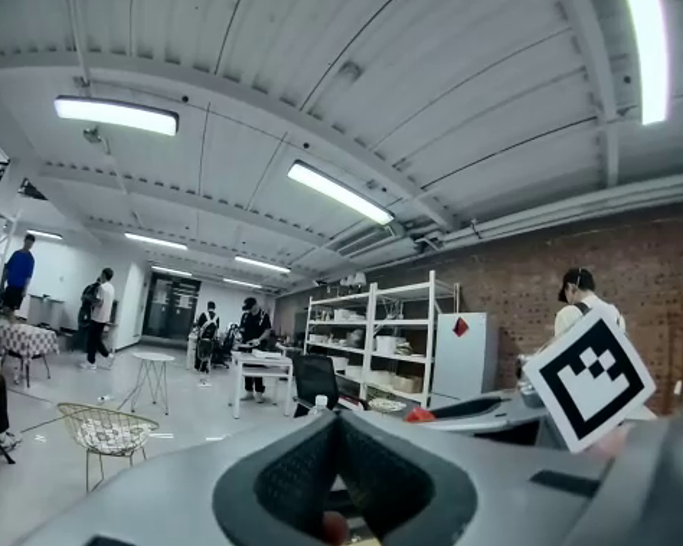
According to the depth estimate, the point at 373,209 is 229 cm from the camera.
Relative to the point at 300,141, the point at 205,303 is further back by 275 cm.
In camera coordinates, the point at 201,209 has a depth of 282 cm.
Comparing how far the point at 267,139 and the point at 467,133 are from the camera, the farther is the point at 267,139.
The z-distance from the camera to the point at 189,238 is 425 cm.
